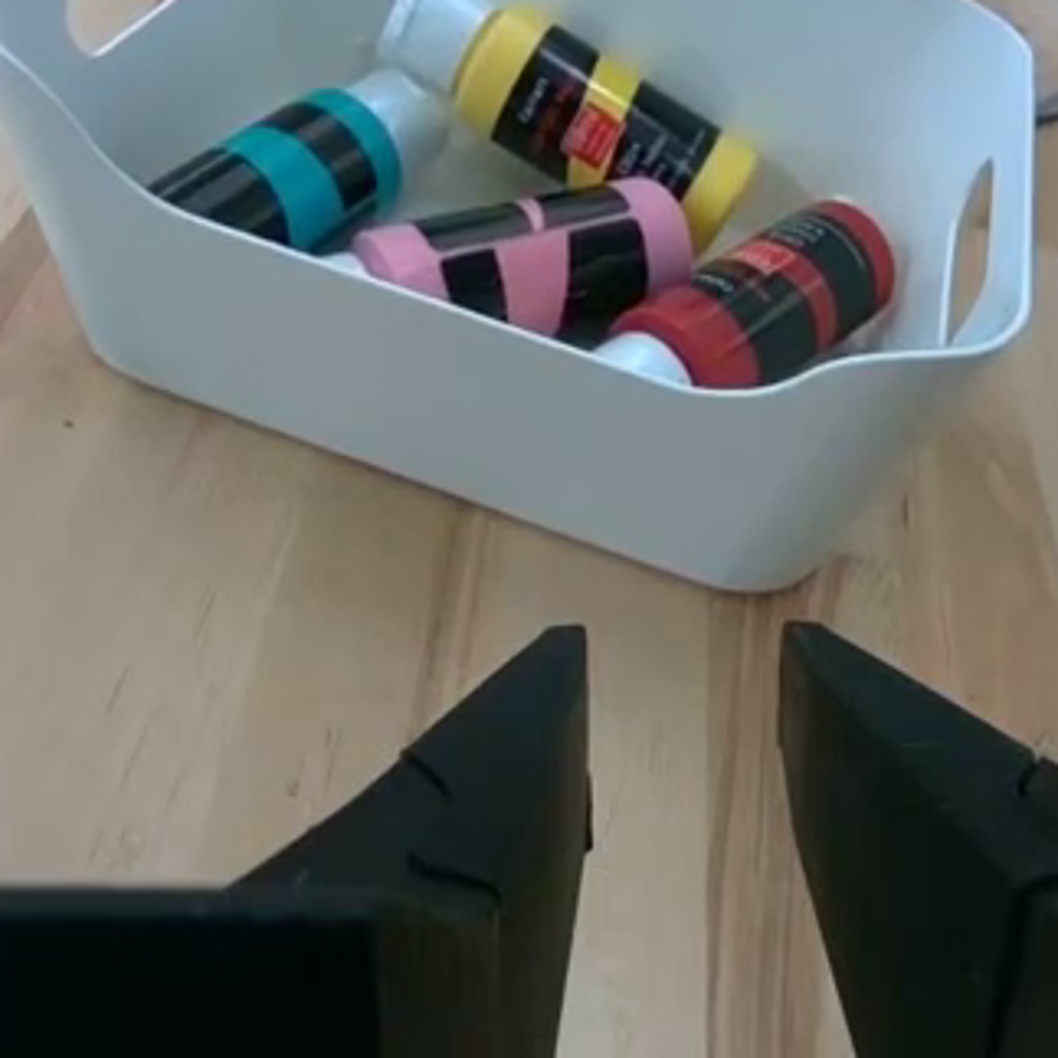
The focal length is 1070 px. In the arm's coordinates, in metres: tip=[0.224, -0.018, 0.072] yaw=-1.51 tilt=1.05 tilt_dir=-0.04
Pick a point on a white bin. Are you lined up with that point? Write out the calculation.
White bin: pixel (519, 371)
Spot straight below the gripper: (561, 927)
Offset right in the picture ≈ -0.017 m
Offset up in the picture ≈ 0.078 m
Picture right, in the arm's axes = (cos(yaw), sin(yaw)) = (cos(-1.51), sin(-1.51)) = (0.061, -0.998)
Picture up, in the arm's axes = (-sin(yaw), cos(yaw)) = (0.998, 0.061)
Move = offset right · picture right + offset up · picture up = -0.017 · (0.061, -0.998) + 0.078 · (0.998, 0.061) = (0.077, 0.022) m
Goal = tip + move = (0.224, -0.018) + (0.077, 0.022) = (0.301, 0.004) m
Distance to move = √(0.077² + 0.022²) = 0.080 m
Lined up (within 0.02 m)? 0.080 ≥ 0.02, so no
